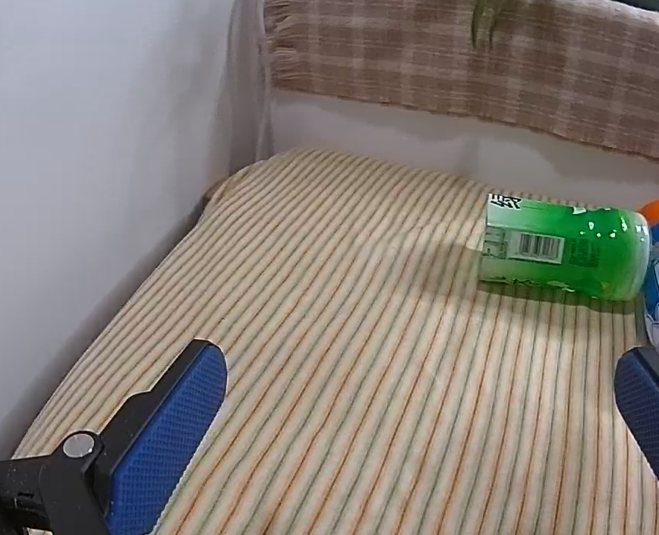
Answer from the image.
Question: When you look at this photo, can you tell me which of the two, pixel 170,271 or pixel 376,472, is positioned farther away from the camera that took it?
Answer: pixel 170,271

Question: When you look at this photo, can you tell me which of the two, pixel 361,220 or pixel 102,525, is positioned farther away from the camera that took it?
Answer: pixel 361,220

Question: What's the camera's distance to pixel 399,124?
Answer: 44.2 cm

